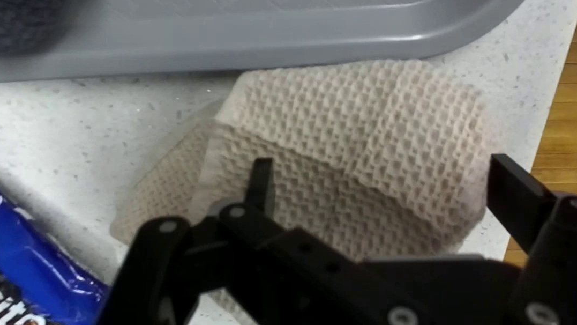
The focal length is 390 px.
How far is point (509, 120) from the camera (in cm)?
20.1
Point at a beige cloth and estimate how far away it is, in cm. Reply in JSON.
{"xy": [374, 130], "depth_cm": 14.7}
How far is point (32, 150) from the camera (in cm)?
20.6
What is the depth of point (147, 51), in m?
0.165
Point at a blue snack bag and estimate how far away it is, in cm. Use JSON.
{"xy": [24, 285], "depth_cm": 20.2}
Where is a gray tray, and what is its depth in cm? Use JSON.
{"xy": [202, 4], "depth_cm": 17.1}
